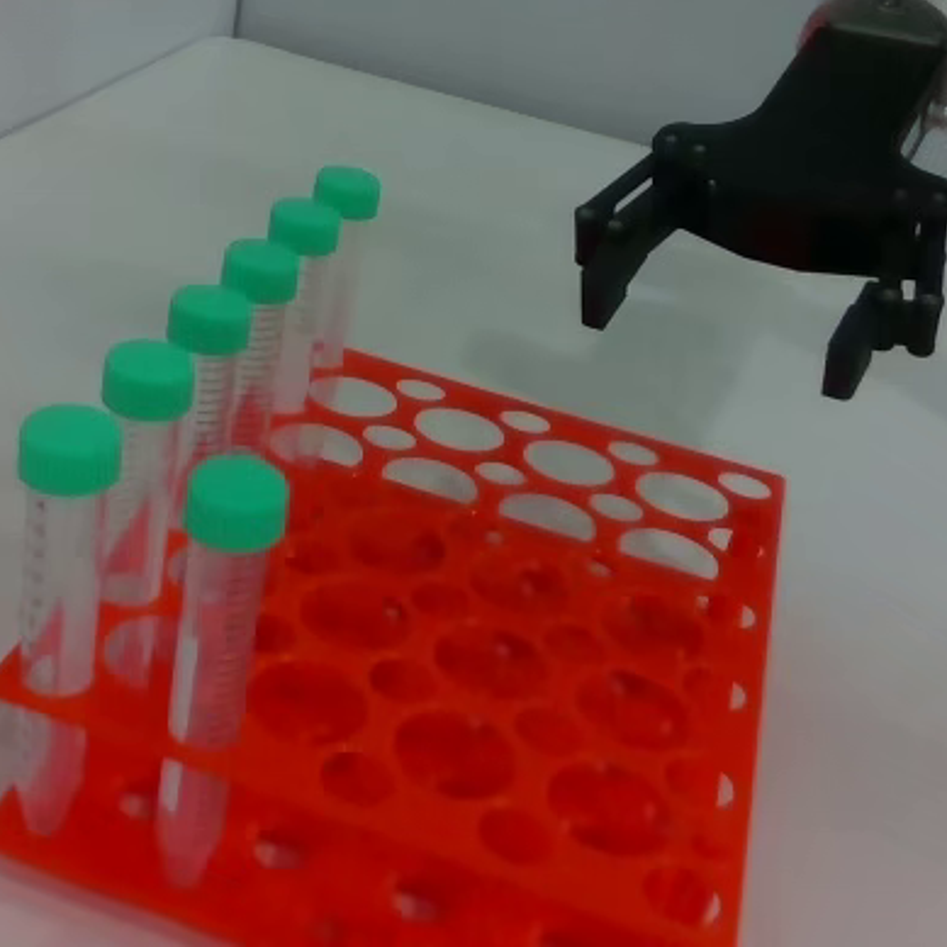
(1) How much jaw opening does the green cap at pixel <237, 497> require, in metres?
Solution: 0.019 m
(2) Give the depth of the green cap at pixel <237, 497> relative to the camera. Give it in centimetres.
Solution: 29.7 cm
